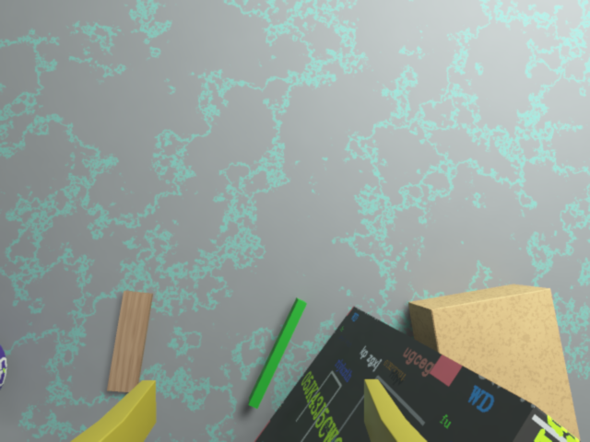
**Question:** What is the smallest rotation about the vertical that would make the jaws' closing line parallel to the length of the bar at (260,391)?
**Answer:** 64°

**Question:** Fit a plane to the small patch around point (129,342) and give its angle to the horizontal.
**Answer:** 0°

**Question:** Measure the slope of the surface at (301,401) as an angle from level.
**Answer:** 90°

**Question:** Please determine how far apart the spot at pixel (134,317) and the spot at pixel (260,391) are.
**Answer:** 131 millimetres

